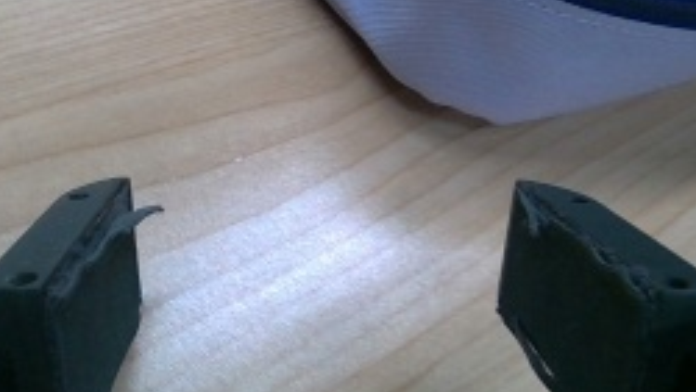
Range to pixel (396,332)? About 4.8 in from the camera.
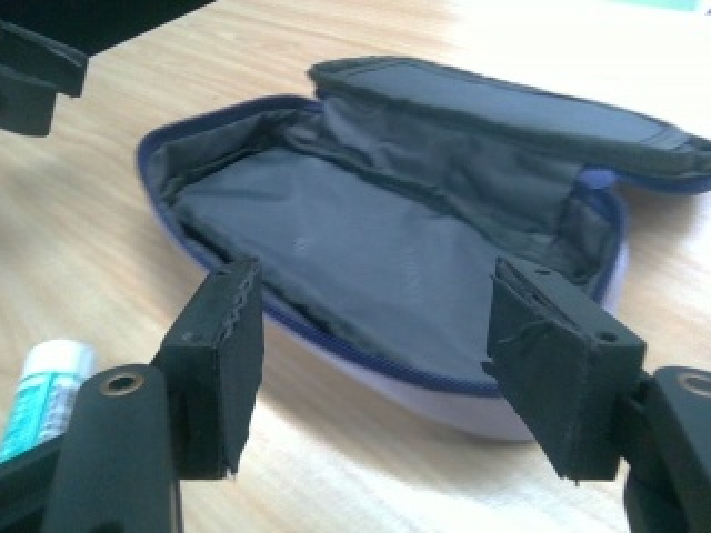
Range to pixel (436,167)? About 9.9 in from the camera.
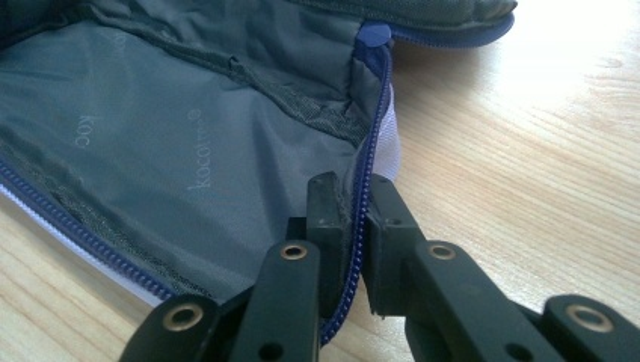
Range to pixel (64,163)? About 4.6 in from the camera.
